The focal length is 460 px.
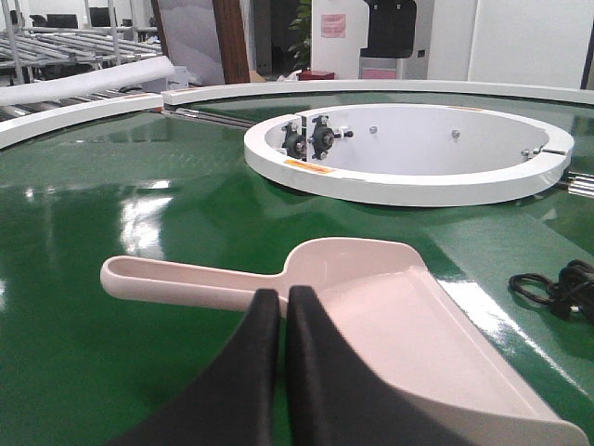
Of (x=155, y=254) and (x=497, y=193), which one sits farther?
(x=497, y=193)

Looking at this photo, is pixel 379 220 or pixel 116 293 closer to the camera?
pixel 116 293

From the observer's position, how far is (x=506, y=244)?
0.52m

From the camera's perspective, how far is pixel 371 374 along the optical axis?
8.7cm

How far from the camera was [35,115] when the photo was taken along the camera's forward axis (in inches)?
41.20

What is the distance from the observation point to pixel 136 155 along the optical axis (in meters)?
0.88

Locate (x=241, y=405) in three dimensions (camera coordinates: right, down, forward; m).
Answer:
(-0.007, 0.033, 0.075)

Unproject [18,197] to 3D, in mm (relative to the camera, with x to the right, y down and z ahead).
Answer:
(-388, -7, 677)

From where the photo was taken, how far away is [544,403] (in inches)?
11.98

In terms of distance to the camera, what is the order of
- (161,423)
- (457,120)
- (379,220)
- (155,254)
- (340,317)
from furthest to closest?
(457,120) > (379,220) > (155,254) > (340,317) > (161,423)

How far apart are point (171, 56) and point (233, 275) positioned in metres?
2.05

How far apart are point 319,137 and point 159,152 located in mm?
377

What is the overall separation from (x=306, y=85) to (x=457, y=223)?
1.19 meters

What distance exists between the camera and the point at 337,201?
2.131 feet

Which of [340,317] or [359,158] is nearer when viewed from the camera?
[340,317]

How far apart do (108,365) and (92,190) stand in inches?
16.28

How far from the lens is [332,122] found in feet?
3.66

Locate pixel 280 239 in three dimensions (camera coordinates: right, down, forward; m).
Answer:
(-0.004, 0.044, 0.544)

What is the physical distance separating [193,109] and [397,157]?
1.994ft

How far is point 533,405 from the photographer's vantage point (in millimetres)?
302

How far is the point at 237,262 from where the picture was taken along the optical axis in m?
0.49

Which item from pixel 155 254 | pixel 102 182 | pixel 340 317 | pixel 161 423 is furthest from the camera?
pixel 102 182

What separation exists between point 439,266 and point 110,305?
1.066 feet
